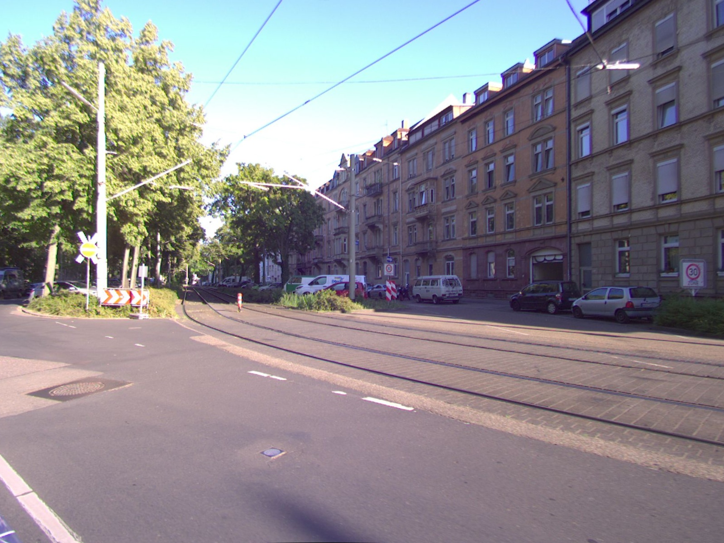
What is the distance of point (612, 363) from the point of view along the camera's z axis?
899 cm

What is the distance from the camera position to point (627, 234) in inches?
1004

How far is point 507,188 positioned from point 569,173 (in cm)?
575

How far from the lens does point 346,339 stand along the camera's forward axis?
1210cm

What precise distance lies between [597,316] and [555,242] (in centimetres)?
1239

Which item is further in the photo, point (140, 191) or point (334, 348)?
point (140, 191)

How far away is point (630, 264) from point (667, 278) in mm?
5594

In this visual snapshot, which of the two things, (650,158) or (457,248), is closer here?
(650,158)

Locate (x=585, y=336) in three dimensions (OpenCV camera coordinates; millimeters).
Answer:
(6471, 1847, 13704)

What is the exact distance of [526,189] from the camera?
33164 mm

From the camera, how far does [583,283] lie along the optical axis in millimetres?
28934

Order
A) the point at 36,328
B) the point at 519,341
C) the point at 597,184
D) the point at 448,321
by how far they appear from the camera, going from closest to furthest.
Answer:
the point at 519,341, the point at 36,328, the point at 448,321, the point at 597,184

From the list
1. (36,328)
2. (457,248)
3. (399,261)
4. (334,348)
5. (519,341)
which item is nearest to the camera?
(334,348)

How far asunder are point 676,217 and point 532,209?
34.2 feet

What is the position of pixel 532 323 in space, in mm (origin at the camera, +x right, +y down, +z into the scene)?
(7157, 2116, 19665)

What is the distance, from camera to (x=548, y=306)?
74.2 feet

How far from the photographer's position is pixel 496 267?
119 ft

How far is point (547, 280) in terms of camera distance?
3392 centimetres

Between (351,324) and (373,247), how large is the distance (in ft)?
136

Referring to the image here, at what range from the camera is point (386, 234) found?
54.4 meters

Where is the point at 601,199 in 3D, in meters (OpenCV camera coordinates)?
(13.79, -4.06, 27.37)

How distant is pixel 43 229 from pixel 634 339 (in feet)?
83.1
